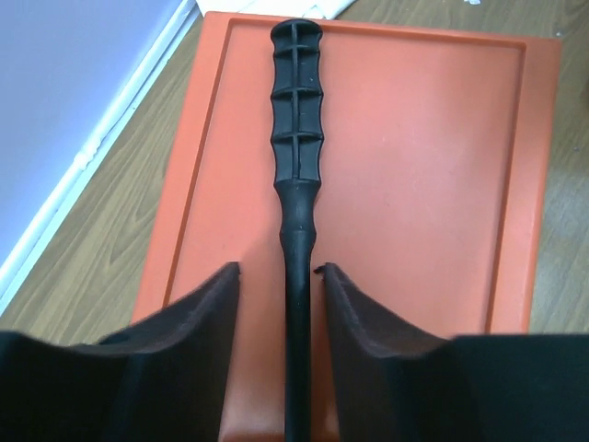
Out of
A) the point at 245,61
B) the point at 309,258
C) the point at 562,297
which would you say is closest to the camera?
the point at 309,258

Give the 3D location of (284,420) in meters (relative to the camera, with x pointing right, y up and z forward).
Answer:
(-0.005, -0.076, 0.140)

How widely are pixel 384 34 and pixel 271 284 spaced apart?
124 millimetres

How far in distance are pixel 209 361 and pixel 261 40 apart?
14.7 cm

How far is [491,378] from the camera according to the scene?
3.1cm

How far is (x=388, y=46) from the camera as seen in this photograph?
0.534 feet

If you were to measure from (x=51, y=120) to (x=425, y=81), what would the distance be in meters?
0.310

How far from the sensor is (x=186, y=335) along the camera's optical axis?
75 mm

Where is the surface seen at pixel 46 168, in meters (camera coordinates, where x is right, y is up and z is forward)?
(-0.231, 0.052, 0.329)

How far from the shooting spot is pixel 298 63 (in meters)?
0.157

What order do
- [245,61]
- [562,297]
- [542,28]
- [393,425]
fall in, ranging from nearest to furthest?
[393,425] < [245,61] < [562,297] < [542,28]

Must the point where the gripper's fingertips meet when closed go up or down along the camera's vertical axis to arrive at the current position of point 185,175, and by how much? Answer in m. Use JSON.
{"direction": "up", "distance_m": 0.041}

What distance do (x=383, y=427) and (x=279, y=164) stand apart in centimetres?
11.2

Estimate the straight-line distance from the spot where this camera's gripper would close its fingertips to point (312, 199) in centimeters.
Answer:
3.2

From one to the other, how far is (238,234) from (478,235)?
3.96 inches

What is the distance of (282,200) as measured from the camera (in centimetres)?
14.8

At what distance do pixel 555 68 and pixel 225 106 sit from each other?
0.143m

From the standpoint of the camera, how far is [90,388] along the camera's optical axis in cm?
4.6

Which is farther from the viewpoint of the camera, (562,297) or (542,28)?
(542,28)

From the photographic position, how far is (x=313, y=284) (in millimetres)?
148

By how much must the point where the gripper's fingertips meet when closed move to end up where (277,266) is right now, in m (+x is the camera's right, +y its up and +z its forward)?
(-0.002, 0.001, 0.006)

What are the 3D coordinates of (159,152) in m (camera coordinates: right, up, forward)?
(-0.127, 0.068, 0.333)

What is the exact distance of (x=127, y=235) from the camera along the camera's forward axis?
32.6 cm

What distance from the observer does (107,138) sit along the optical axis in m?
0.344

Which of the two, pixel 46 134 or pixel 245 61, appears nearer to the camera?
pixel 245 61

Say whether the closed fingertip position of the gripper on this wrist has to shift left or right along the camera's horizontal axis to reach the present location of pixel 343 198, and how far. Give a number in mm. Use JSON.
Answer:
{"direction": "right", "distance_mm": 27}

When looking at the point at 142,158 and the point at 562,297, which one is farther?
the point at 142,158
